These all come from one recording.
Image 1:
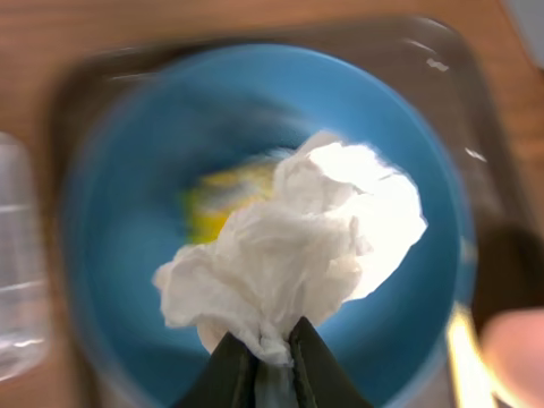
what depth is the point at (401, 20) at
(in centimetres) The point at (401, 20) has a depth from the camera of 27.8 cm.
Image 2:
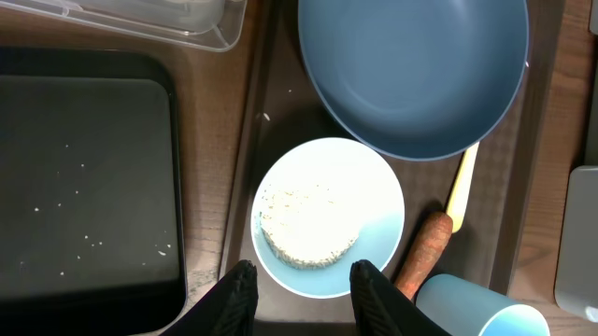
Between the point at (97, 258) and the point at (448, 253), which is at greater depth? Out of the point at (97, 258) and the point at (448, 253), the one further from the camera is the point at (448, 253).
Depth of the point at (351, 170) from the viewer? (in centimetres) The camera is separated from the point at (351, 170) by 25.1 cm.
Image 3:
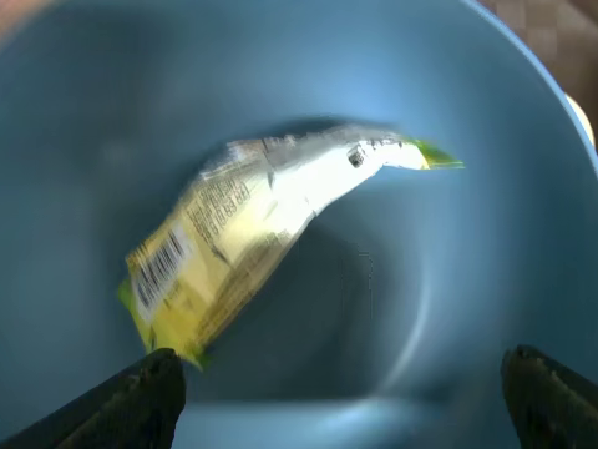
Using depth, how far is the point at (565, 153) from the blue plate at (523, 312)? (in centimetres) The point at (565, 153) and the blue plate at (523, 312) are 4.9 cm apart.
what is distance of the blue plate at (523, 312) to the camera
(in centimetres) In camera coordinates, the blue plate at (523, 312) has a depth of 11.9 cm.
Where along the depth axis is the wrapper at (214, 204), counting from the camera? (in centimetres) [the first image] The z-distance from the camera to the wrapper at (214, 204) is 21.9 cm.
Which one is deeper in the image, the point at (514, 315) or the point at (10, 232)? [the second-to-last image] When the point at (10, 232) and the point at (514, 315) are compared by camera distance, the farther is the point at (514, 315).
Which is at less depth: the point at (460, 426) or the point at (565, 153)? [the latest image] Between the point at (460, 426) and the point at (565, 153), the one closer to the camera is the point at (565, 153).
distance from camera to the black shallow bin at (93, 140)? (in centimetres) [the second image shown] Measured from the camera, the black shallow bin at (93, 140) is 21.9 cm away.
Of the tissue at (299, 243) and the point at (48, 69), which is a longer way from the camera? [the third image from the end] In terms of distance to the camera, between the tissue at (299, 243) and the point at (48, 69) the larger belongs to the point at (48, 69).
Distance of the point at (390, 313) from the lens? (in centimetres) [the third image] From where the picture was taken, the point at (390, 313) is about 15.0 cm away.
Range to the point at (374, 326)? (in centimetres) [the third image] Relative to the camera, the point at (374, 326) sits at a depth of 15.0 cm.
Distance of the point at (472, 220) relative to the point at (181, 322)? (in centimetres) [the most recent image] Going straight from the point at (181, 322) to the point at (472, 220) covers 10.4 cm.
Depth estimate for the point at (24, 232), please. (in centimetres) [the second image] Relative to the camera, the point at (24, 232) sits at a depth of 21.2 cm.
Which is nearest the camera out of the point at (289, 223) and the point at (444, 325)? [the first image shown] Looking at the point at (289, 223) and the point at (444, 325), the camera sits closer to the point at (289, 223).
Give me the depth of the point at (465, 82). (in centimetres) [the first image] The point at (465, 82) has a depth from the camera of 27.7 cm.
